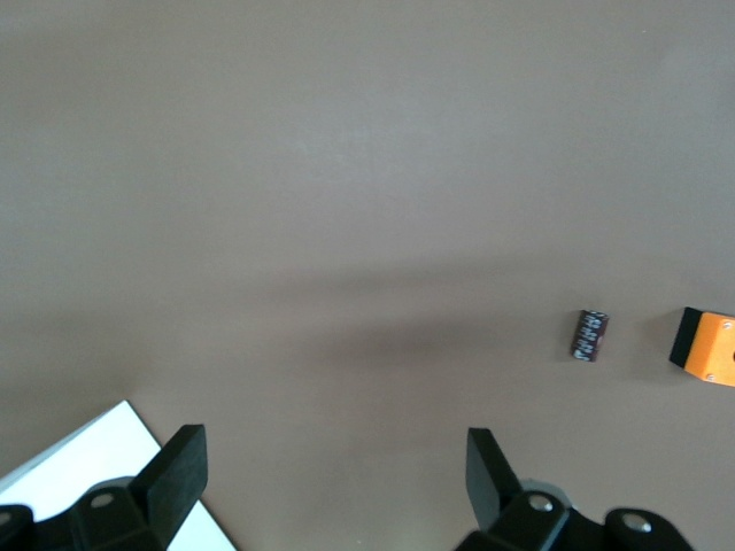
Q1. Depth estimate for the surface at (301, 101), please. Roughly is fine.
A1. 0.53 metres

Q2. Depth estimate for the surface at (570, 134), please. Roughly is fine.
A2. 0.53 metres

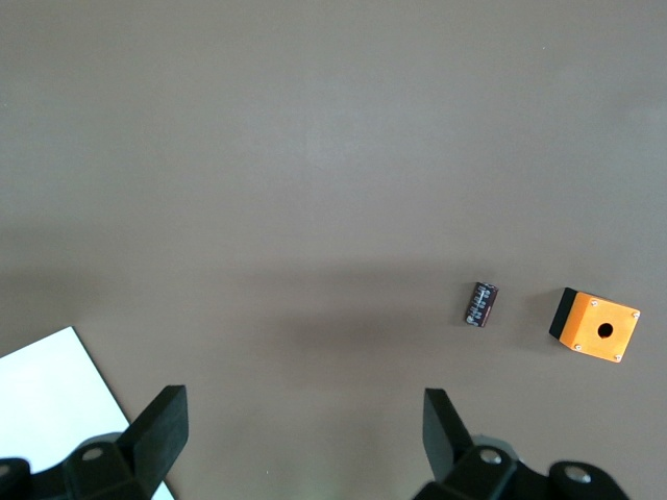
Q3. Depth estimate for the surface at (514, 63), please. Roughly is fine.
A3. 0.55 metres

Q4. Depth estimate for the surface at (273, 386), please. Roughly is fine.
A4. 0.63 metres

